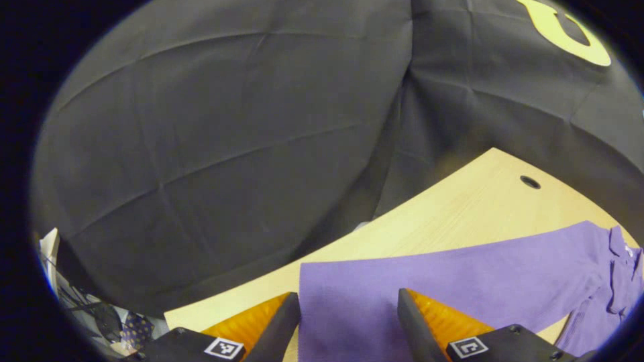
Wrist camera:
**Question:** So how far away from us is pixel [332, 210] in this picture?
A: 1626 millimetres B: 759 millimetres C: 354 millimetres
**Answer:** B

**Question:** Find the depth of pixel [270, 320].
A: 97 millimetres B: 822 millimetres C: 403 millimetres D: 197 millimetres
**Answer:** A

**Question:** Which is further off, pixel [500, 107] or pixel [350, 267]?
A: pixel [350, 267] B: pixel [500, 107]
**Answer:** B

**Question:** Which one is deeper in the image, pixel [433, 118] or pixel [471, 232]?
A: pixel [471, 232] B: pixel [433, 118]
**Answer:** B

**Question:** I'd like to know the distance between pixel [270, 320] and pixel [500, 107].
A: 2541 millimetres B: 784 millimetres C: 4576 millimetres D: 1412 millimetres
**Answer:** B

